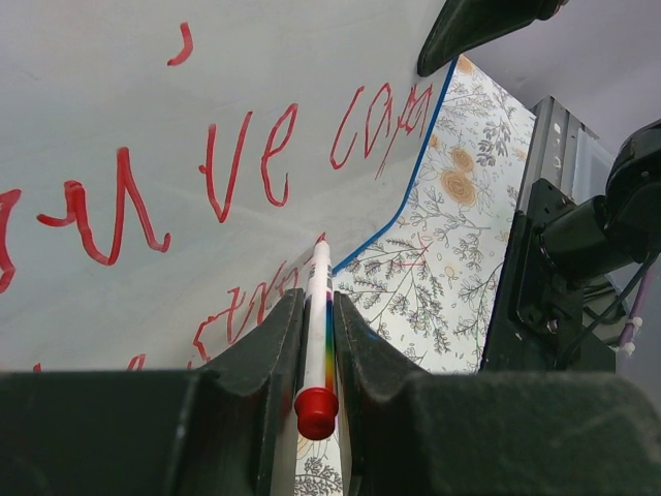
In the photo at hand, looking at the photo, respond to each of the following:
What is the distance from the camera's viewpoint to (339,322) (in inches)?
4.30

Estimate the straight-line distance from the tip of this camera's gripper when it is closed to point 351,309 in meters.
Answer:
0.030

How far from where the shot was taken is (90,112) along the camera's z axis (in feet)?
0.284

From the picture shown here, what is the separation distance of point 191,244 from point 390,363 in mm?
84

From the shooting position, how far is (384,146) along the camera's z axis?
0.699ft

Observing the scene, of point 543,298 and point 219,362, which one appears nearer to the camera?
point 219,362

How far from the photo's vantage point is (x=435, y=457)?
31 mm

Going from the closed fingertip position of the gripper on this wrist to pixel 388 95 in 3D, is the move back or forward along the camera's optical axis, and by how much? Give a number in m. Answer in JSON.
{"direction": "forward", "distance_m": 0.037}

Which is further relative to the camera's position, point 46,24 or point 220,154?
point 220,154

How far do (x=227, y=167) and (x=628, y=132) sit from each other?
62.2 cm

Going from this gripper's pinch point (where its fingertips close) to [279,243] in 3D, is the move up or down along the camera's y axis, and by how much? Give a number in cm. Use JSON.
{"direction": "up", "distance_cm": 2.2}

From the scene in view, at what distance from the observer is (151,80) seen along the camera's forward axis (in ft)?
0.307

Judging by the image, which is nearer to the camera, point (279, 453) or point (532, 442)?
point (532, 442)

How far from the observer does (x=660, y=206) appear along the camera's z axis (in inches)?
10.50

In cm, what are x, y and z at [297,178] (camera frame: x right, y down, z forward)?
(-1.0, -3.0, 16.5)

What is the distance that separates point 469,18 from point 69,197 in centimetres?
18.2

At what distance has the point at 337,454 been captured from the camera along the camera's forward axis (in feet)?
0.689

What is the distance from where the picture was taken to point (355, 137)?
0.183m

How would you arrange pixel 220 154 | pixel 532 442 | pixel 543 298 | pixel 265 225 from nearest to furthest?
pixel 532 442
pixel 220 154
pixel 265 225
pixel 543 298

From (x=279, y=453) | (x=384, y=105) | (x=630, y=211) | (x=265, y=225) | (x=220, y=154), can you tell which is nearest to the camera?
(x=279, y=453)

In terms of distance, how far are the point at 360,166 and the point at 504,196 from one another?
0.815 feet

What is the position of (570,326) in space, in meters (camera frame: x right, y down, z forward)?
(0.203, 0.060, 0.327)

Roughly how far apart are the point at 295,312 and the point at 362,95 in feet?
0.328

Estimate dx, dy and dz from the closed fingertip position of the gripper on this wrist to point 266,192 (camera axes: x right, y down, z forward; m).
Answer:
(-0.020, -0.040, 0.004)

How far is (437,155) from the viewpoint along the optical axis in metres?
0.376

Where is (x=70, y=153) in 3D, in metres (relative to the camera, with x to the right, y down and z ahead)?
(-0.055, -0.022, 0.088)

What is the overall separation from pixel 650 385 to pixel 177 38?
453 millimetres
